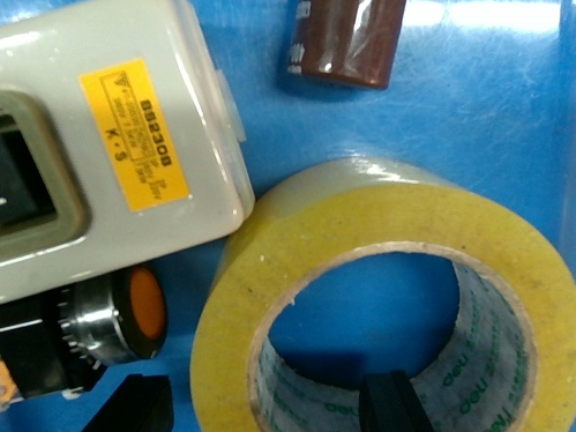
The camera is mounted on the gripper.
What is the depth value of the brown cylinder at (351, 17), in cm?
11.7 cm
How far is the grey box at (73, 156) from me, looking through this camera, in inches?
3.8 in
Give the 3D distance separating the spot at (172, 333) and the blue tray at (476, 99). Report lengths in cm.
13.4 cm
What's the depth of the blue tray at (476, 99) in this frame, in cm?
14.8 cm
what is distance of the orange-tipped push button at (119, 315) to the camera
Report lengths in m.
0.128 m
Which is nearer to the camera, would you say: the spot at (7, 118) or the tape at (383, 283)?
The spot at (7, 118)
